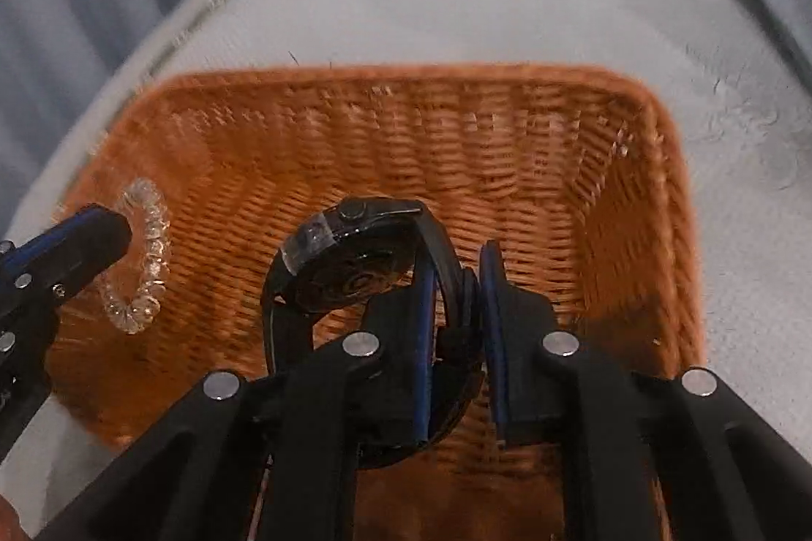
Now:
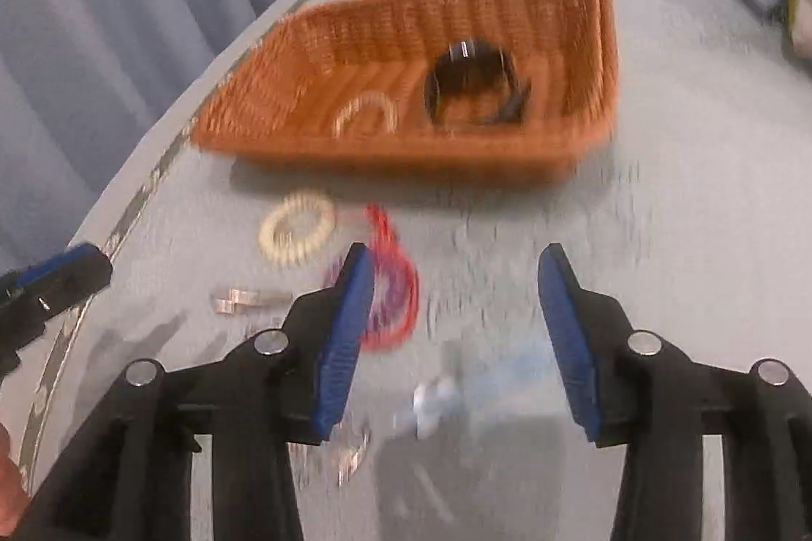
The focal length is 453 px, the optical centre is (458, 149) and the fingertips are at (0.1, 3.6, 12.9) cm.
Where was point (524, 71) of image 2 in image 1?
[501, 230]
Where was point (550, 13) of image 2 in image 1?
[553, 130]
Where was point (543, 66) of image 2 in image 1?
[533, 225]
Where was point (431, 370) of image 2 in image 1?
out of view
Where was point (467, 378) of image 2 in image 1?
out of view
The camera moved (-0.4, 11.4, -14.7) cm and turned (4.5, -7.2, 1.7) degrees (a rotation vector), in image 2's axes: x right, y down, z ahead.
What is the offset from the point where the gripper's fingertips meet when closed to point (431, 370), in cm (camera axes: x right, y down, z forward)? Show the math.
Same point in image 1: out of view, so can't triangulate
Estimated depth: about 19.4 cm
Right of the camera: about -1.3 cm
Down from the camera: about 10.4 cm
Offset = (right, down, depth) - fingertips = (-1.3, 10.4, 19.4) - (0.1, 3.6, 12.9) = (-1.4, 6.8, 6.5) cm
Is that point where the fingertips would close? no
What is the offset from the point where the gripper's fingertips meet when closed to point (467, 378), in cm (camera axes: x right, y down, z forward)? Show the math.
Same point in image 1: out of view, so can't triangulate
Estimated depth: about 18.8 cm
Right of the camera: about 0.4 cm
Down from the camera: about 10.5 cm
Offset = (right, down, depth) - fingertips = (0.4, 10.5, 18.8) - (0.1, 3.6, 12.9) = (0.3, 6.9, 5.9) cm
Is that point where the fingertips would close? no
